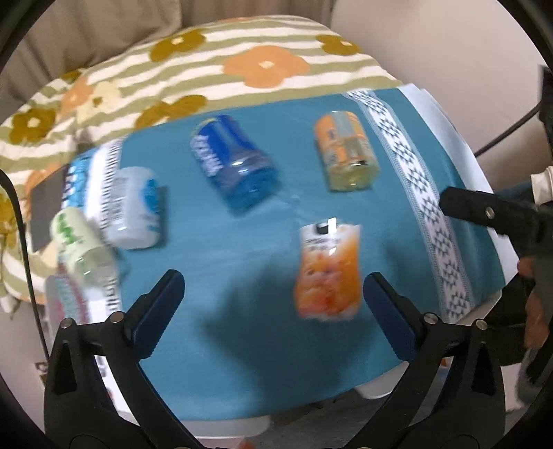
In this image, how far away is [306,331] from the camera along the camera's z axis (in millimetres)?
190

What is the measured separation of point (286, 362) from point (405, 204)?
0.239m

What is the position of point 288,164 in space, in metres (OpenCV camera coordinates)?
(0.016, -0.057, 0.253)

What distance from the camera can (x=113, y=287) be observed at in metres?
0.188

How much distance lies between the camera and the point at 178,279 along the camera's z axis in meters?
0.099

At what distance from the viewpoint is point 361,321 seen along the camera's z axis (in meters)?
0.194

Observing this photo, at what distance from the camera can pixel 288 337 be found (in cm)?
18.7

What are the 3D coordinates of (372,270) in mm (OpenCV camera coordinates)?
(108, 65, 215)

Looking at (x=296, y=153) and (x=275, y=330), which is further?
(x=296, y=153)

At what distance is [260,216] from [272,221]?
1.5 cm

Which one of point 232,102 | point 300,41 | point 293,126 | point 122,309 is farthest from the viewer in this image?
point 300,41

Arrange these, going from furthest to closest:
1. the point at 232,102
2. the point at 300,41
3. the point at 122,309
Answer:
the point at 300,41 > the point at 232,102 > the point at 122,309

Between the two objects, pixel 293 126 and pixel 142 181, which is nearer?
pixel 142 181

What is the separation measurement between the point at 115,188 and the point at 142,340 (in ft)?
0.567

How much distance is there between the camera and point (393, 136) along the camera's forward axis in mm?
286

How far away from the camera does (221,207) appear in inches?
9.07

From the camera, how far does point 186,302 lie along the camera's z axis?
19.3 centimetres

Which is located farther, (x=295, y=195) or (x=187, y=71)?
(x=187, y=71)

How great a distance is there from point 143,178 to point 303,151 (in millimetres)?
191

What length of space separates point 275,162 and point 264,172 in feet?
0.208

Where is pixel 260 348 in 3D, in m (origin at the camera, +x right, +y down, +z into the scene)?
(-0.015, 0.136, 0.181)

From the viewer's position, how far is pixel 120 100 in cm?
53.8

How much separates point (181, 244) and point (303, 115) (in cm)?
23.6
